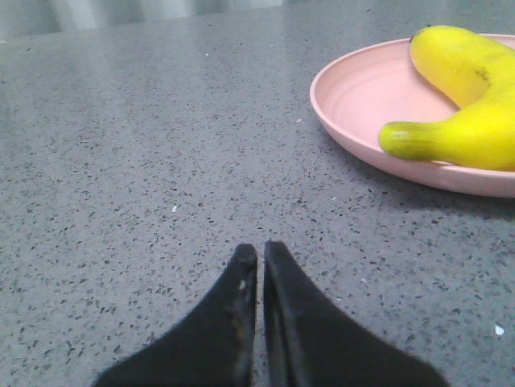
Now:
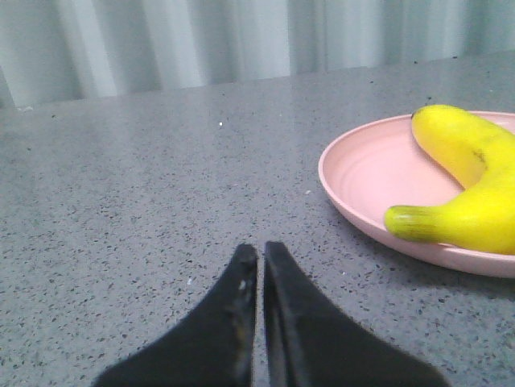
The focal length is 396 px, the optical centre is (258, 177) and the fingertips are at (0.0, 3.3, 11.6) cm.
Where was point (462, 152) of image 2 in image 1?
[463, 72]
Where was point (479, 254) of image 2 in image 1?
[478, 171]
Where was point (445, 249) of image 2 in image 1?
[441, 168]
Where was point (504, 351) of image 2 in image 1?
[498, 269]
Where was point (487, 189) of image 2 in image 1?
[489, 105]
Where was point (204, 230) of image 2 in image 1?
[190, 160]
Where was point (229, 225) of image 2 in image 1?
[216, 154]
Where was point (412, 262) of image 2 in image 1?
[406, 185]
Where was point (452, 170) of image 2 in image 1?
[451, 93]
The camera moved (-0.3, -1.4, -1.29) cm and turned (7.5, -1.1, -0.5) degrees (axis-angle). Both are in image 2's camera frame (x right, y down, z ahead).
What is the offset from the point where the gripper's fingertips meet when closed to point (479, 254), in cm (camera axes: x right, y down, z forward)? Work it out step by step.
Same point in image 1: (478, 171)
Lens distortion: small
Without the rotation = (478, 171) rotated by (-7.5, 1.1, 0.5) degrees = (489, 225)
Shift in y = 225 - 254 = -29 px
Pixels from centre = 225 - 177 = 48 px
Depth = (focal length * move down - pixels from centre * move ahead) / shift = (396 * (-1.4) - 48 * (-1.29)) / (-29) = (-554.4 - (-61.92)) / (-29) = -492.48 / (-29) = 17.0 cm
Right of the camera = (x - centre x) * depth / focal length = (479 - 258) * 17.0 / 396 = 9.5 cm
Down from the camera = (y - centre y) * depth / focal length = (254 - 177) * 17.0 / 396 = 3.3 cm
From the fingertips = (right, down, depth) - fingertips = (9.5, 3.3, 17.0) - (0.0, 3.3, 11.6) = (9.5, 0.0, 5.4) cm
Between the fingers? no
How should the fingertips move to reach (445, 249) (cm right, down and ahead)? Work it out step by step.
Same point in image 1: (441, 168)
Lens distortion: small
Without the rotation = (441, 168) rotated by (-7.5, 1.1, 0.5) degrees = (451, 222)
Shift in y = 222 - 249 = -27 px
Pixels from centre = 222 - 177 = 45 px
Depth = (focal length * move down - pixels from centre * move ahead) / shift = (396 * (-1.4) - 45 * (-1.29)) / (-27) = (-554.4 - (-58.05)) / (-27) = -496.35 / (-27) = 18.4 cm
Right of the camera = (x - centre x) * depth / focal length = (445 - 258) * 18.4 / 396 = 8.7 cm
Down from the camera = (y - centre y) * depth / focal length = (249 - 177) * 18.4 / 396 = 3.3 cm
From the fingertips = (right, down, depth) - fingertips = (8.7, 3.3, 18.4) - (0.0, 3.3, 11.6) = (8.7, 0.0, 6.8) cm
Between the fingers? no
